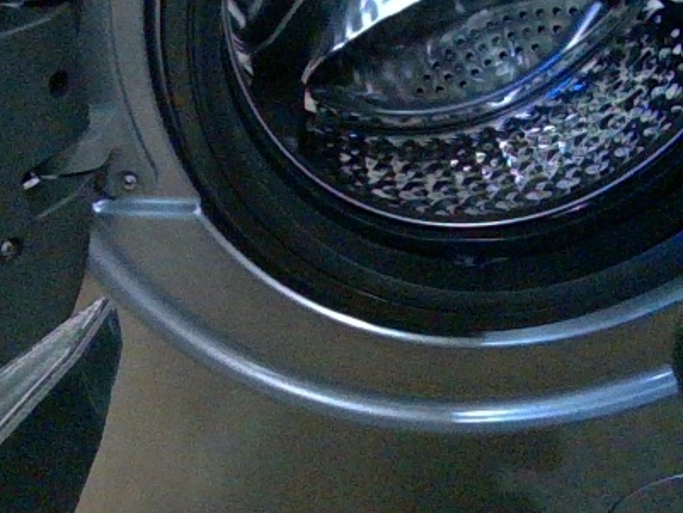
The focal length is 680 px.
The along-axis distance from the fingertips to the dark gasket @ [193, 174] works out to 25.8 cm.
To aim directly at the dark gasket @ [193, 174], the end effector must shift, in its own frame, down.
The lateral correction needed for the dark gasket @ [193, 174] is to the left.
